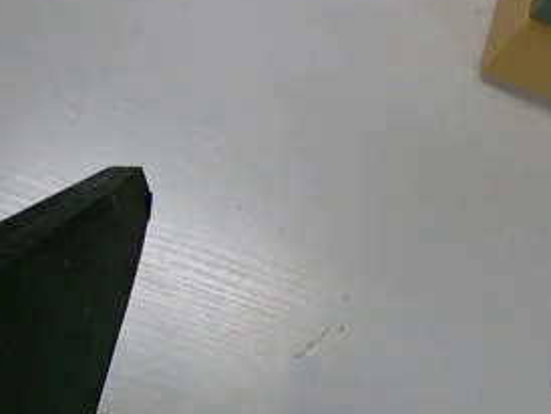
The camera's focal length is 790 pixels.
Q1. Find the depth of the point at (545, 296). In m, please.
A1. 0.411 meters

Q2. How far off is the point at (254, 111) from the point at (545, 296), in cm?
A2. 18.3 centimeters

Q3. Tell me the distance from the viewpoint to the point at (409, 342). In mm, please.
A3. 402 millimeters

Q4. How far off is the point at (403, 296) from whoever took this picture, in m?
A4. 0.406 meters

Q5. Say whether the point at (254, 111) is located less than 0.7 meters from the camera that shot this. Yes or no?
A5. yes

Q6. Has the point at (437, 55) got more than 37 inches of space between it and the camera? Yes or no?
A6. no

